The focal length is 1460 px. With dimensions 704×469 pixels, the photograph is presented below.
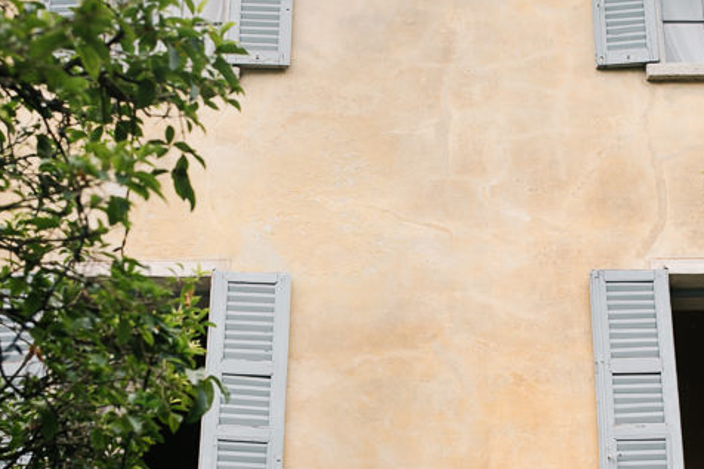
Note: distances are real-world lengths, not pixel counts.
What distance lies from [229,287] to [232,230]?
43 centimetres

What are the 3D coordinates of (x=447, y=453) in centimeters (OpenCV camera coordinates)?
(53, 122, 808)

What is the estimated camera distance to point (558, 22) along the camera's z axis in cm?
940

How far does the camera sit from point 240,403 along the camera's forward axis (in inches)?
324

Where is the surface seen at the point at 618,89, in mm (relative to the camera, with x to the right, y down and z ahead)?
(1675, -911, 9137)

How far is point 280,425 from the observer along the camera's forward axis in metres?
8.16

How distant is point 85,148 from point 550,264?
4189 mm

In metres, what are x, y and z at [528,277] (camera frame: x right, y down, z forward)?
(1.04, 0.25, 8.56)

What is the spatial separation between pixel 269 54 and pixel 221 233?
126 cm

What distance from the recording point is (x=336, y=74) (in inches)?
366

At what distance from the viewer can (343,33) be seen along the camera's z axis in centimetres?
944

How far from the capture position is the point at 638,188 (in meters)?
8.79

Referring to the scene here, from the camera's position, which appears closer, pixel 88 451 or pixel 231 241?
pixel 88 451

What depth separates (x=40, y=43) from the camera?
4324 mm

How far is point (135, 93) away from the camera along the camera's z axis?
16.3ft

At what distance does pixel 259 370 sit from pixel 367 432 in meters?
0.71

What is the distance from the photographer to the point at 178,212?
349 inches

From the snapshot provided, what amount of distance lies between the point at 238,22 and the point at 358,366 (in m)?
2.43

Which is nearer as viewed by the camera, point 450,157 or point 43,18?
point 43,18

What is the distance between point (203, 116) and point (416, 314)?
1.95 m

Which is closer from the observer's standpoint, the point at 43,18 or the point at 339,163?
the point at 43,18
